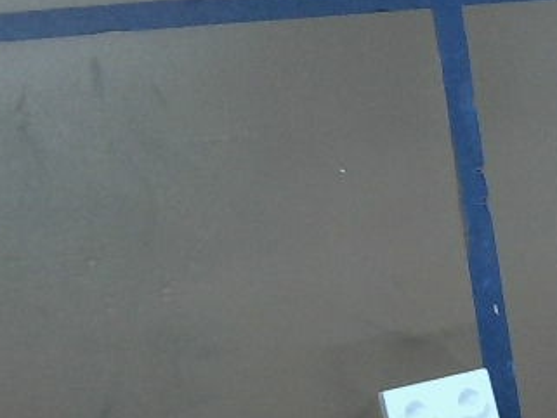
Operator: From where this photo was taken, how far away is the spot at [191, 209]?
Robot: 0.263 m.
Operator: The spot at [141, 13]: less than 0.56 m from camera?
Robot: Yes.
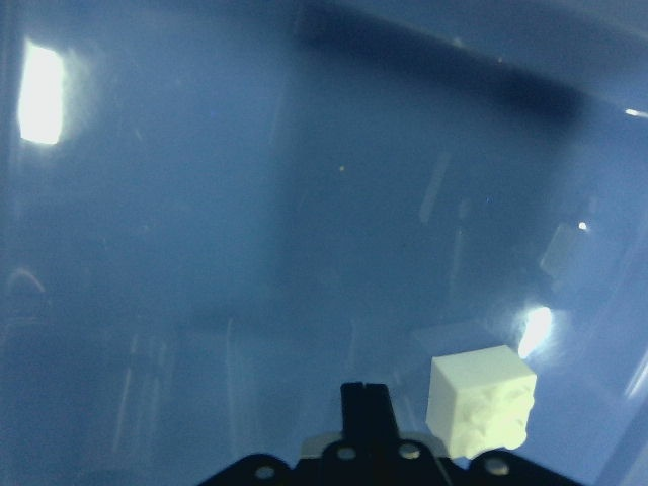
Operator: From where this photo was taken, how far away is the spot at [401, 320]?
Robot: 0.168 m.
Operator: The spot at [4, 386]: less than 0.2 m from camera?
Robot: Yes.
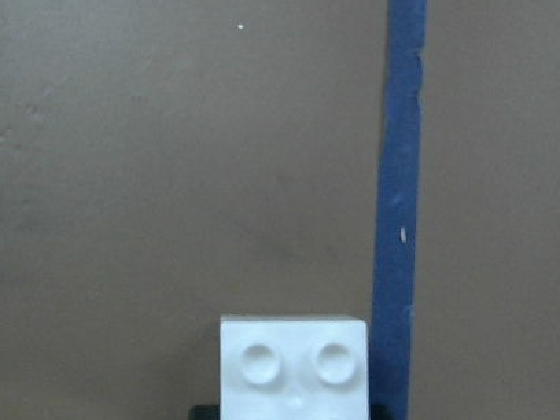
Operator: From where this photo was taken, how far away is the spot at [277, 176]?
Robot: 0.161 m.
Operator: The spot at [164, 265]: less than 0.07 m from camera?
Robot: No.
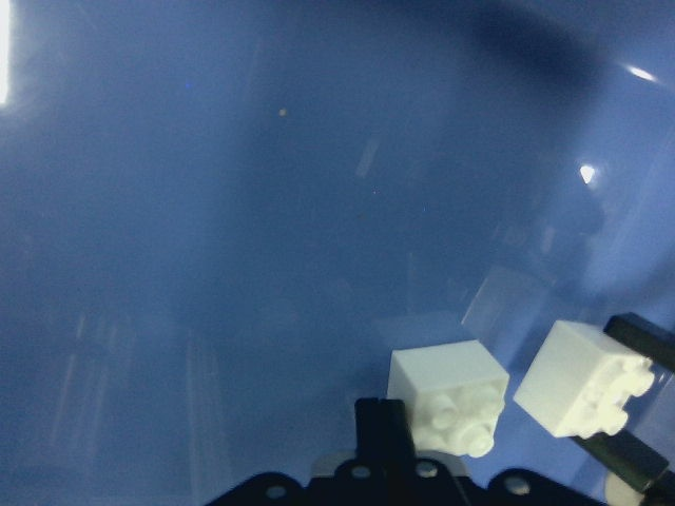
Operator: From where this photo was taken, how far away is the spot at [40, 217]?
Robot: 0.110 m.
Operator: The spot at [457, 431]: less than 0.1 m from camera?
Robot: No.
